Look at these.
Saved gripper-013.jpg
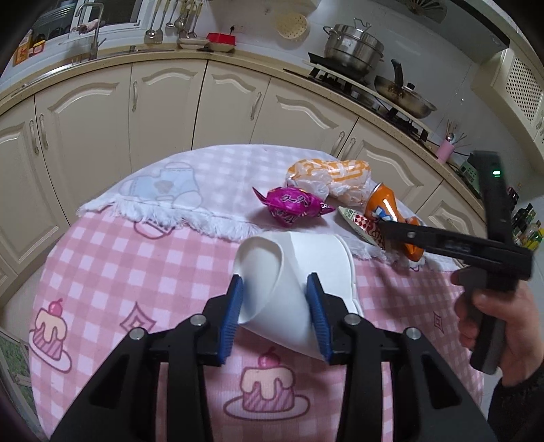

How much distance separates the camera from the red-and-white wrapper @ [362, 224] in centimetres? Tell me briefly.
Depth: 22.6 cm.
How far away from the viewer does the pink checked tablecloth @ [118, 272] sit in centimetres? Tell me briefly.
11.8 cm.
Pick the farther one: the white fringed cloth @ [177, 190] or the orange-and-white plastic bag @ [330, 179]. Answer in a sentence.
The orange-and-white plastic bag is further away.
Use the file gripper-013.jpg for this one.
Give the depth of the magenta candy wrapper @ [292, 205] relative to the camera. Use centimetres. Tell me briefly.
Depth: 18.1 cm.
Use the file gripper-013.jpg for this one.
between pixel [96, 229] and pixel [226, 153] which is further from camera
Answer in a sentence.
That's pixel [226, 153].
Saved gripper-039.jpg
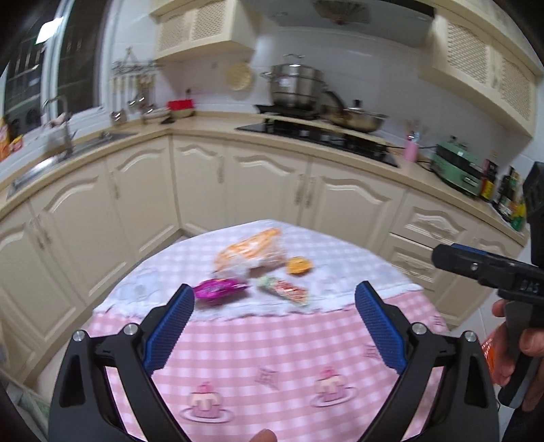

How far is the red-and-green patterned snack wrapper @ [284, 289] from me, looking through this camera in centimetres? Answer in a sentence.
That's 29.5 cm.
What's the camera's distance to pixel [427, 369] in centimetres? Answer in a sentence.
Pixel [427, 369] sits about 4.4 cm away.
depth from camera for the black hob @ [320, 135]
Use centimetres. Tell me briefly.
Estimated at 83.5 cm.
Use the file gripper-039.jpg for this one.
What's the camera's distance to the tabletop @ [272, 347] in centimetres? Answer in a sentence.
It's 23.1 cm away.
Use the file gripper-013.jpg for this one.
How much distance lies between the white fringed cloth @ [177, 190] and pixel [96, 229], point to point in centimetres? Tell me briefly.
Somewhere around 8.8 cm.
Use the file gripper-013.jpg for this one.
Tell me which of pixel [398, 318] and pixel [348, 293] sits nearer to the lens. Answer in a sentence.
Pixel [348, 293] is closer to the camera.
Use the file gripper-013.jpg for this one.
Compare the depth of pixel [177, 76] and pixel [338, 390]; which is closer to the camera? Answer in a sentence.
Pixel [338, 390] is nearer the lens.
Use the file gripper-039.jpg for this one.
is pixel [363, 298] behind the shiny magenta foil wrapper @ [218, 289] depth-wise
no
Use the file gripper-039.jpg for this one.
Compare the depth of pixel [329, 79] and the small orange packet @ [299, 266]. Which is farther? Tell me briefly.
Looks like pixel [329, 79].
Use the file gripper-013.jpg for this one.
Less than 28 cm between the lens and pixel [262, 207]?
yes
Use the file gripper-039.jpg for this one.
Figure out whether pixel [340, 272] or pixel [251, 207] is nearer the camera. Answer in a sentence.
Pixel [340, 272] is closest.
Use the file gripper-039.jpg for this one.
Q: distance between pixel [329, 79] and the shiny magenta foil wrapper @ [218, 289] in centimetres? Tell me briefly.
~132.4 cm
